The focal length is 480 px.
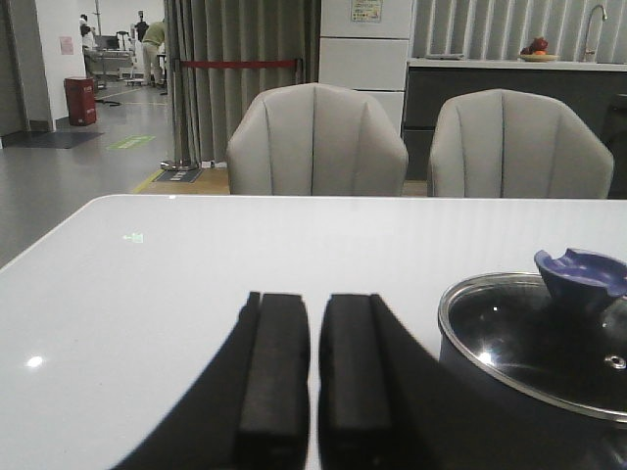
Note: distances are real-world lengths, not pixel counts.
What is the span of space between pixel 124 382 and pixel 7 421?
83mm

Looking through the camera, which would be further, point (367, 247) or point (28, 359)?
point (367, 247)

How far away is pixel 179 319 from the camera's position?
19.21 inches

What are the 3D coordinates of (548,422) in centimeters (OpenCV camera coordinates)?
(12.8, 11.5, 26.5)

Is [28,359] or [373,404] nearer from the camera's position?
[373,404]

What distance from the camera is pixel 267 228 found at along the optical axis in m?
0.736

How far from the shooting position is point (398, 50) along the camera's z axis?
2.669 metres

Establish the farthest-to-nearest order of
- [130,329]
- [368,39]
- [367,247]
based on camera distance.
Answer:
[368,39] → [367,247] → [130,329]

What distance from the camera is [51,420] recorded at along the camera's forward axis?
355 millimetres

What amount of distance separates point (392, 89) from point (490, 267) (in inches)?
88.65

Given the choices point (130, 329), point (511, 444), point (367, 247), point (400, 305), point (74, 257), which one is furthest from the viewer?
point (367, 247)

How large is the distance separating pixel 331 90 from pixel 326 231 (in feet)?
2.251

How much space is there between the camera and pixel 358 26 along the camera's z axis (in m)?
2.651

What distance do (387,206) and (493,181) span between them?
566 mm

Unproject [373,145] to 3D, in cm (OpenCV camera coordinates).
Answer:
(15.3, -17.5, 123.8)

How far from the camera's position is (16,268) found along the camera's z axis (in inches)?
22.47

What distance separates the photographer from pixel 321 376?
9.1 cm

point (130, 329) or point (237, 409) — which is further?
point (130, 329)

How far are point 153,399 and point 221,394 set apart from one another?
348mm

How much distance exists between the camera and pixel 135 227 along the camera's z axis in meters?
0.717

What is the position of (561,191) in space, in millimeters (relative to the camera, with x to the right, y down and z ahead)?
(637, -56, 1246)

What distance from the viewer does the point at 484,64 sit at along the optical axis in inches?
110.48

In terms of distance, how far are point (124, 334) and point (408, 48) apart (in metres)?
2.531
